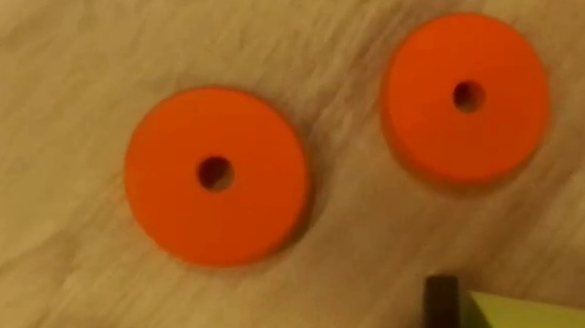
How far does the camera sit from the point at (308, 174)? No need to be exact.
6 in
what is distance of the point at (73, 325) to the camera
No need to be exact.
6 in
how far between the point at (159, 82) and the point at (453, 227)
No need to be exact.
3 in
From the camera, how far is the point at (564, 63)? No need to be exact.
7 in
